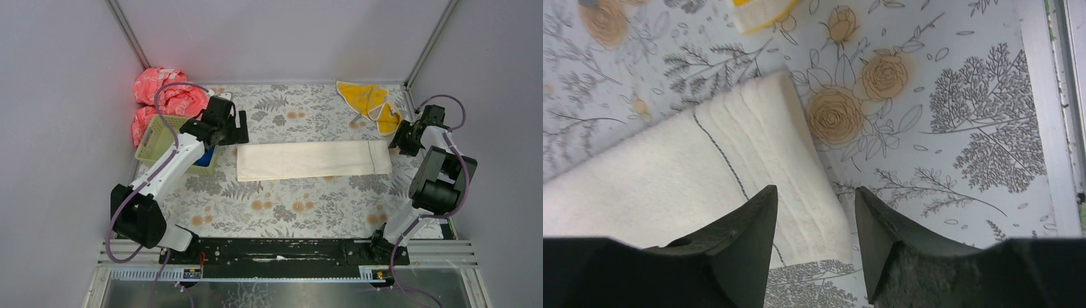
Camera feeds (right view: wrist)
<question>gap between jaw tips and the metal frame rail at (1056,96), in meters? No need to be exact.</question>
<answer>0.14 m.</answer>
